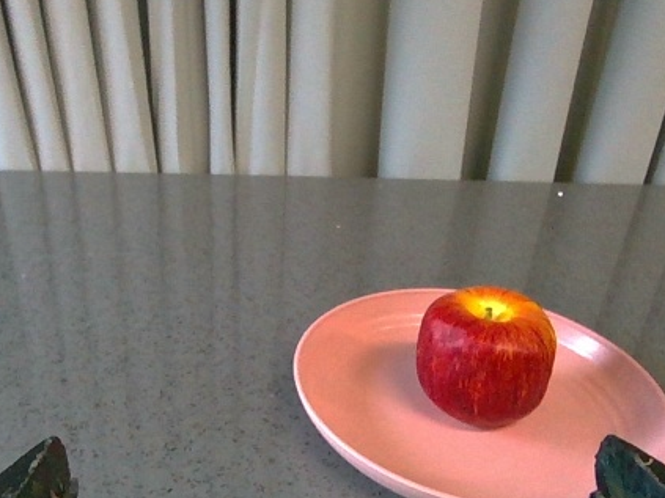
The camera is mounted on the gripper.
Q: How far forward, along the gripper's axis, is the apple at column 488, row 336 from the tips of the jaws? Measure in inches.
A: about 7.1 in
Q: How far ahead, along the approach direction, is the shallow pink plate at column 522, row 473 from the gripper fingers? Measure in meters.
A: about 0.152 m
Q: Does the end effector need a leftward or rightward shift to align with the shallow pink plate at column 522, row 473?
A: right
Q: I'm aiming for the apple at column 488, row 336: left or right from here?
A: right
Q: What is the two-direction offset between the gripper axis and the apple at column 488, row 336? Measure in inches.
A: 3.9 in to the right / 3.6 in down
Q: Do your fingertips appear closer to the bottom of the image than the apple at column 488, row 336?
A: yes
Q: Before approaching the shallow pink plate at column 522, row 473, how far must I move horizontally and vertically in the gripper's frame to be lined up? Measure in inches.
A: 4.7 in to the right / 6.1 in down
